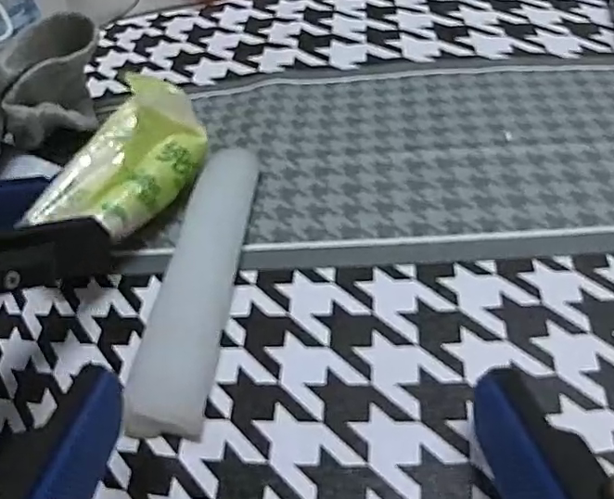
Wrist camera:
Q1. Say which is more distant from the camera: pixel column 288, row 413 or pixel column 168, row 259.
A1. pixel column 168, row 259

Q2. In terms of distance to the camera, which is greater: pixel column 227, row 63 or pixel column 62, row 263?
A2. pixel column 227, row 63

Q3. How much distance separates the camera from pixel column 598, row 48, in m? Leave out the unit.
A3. 0.242

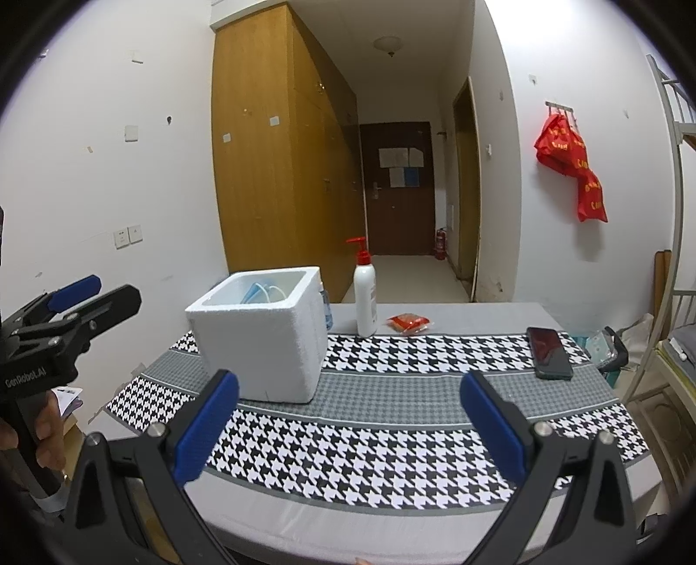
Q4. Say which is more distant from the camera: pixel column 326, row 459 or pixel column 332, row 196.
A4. pixel column 332, row 196

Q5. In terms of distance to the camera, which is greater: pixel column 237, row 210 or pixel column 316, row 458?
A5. pixel column 237, row 210

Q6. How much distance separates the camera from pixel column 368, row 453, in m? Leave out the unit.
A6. 0.287

